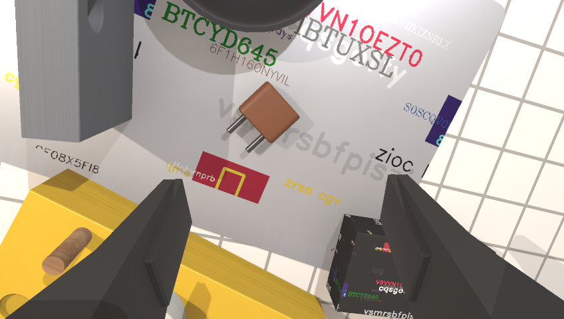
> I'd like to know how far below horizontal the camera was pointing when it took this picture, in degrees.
75
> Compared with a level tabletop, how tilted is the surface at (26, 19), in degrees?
0
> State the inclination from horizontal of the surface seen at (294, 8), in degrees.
60
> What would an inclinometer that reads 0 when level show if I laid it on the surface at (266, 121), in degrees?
0
